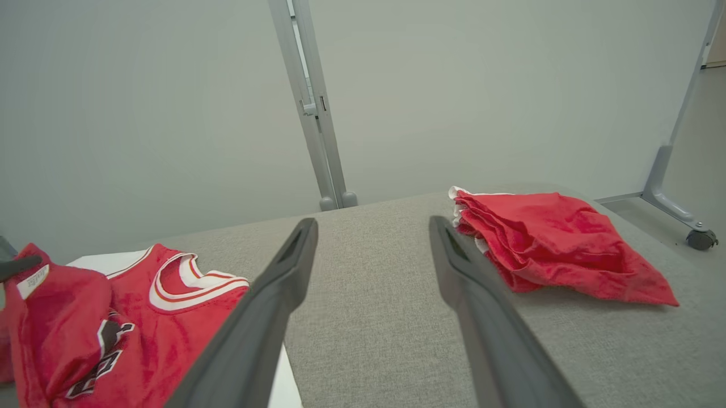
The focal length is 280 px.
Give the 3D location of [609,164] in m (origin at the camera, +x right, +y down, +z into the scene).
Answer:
(0.744, -0.118, 0.809)

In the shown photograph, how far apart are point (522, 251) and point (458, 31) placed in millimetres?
579

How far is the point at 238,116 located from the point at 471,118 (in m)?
0.584

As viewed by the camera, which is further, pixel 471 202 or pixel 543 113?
pixel 543 113

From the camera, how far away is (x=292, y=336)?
258 mm

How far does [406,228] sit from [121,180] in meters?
0.783

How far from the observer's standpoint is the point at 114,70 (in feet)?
1.964

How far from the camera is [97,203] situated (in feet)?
2.453

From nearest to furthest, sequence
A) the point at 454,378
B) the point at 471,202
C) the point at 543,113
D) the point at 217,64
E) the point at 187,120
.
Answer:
1. the point at 454,378
2. the point at 471,202
3. the point at 217,64
4. the point at 187,120
5. the point at 543,113

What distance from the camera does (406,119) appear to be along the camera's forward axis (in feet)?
2.324

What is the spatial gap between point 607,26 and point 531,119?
260mm

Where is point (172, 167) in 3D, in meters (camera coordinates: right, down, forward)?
(-0.493, -0.095, 0.718)

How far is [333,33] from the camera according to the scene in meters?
0.606

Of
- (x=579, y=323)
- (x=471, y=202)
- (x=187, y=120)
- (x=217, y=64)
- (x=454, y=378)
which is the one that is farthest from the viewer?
(x=187, y=120)

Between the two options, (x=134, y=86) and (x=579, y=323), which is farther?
(x=134, y=86)

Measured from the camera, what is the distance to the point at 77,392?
0.220 metres

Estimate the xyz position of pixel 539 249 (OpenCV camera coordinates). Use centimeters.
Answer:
(14.8, 3.8, 22.9)

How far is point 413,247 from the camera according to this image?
1.136 feet

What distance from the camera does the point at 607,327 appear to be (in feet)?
0.734

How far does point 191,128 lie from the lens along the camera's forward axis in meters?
0.675

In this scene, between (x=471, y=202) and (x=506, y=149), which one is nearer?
(x=471, y=202)

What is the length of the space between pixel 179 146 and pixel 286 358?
0.664 m

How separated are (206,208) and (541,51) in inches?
37.52
